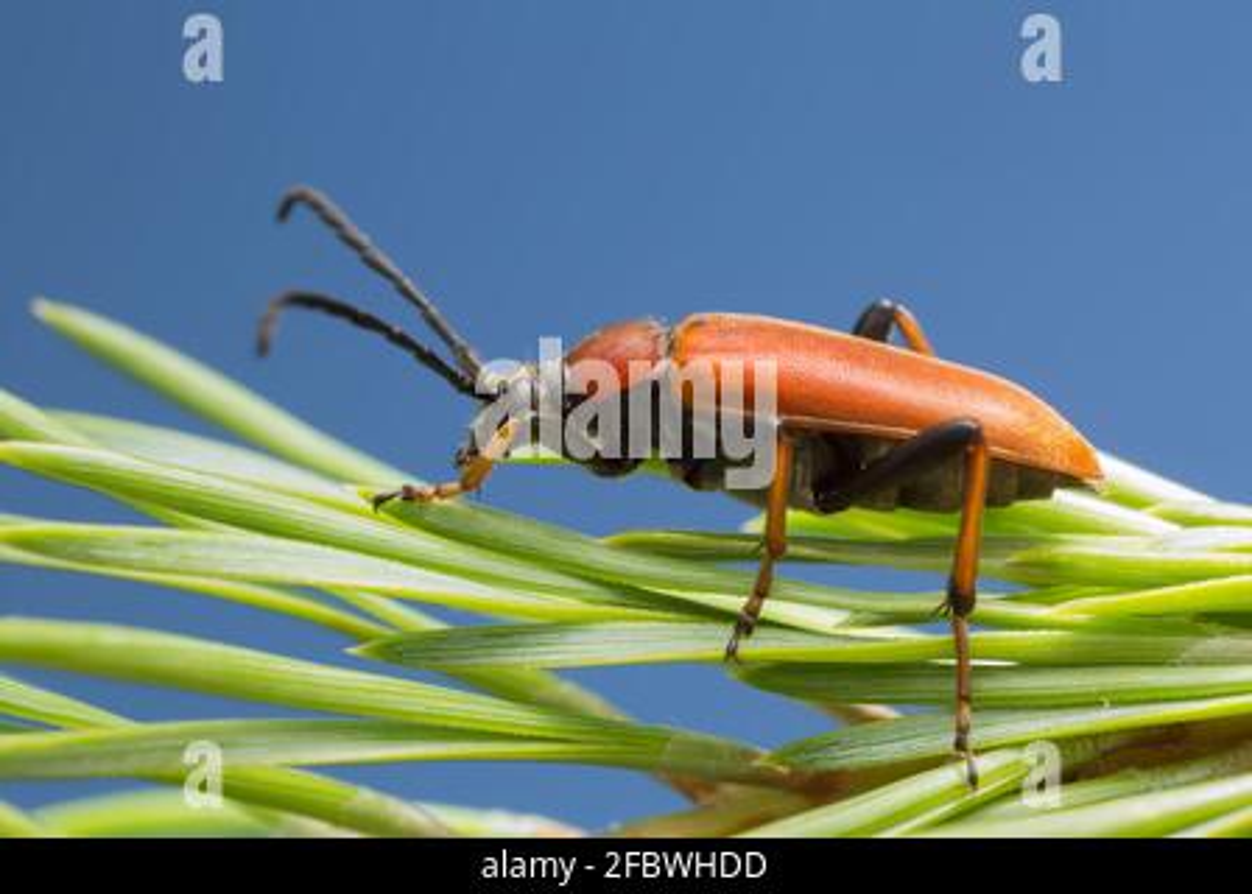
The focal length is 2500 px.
Q: Tell me the distance from the viewpoint to the red longhorn beetle at <820, 423>. (in m)
A: 0.068 m
Q: What's the distance from my viewpoint to the point at <361, 691>, in m?
A: 0.052 m
Q: I need the actual distance from the point at <233, 548> to the red longhorn beetle at <820, 423>, not the on-screen one. (in m)
A: 0.021 m
Q: What is the distance between the camera and the point at <233, 548>, in m?
A: 0.051 m
Q: What's the camera depth reading for the point at <758, 646>, in m?
A: 0.054 m
Q: Is the gap between the camera and the point at <1091, 694> smaller than 0.1 m? Reply YES or NO.
A: YES
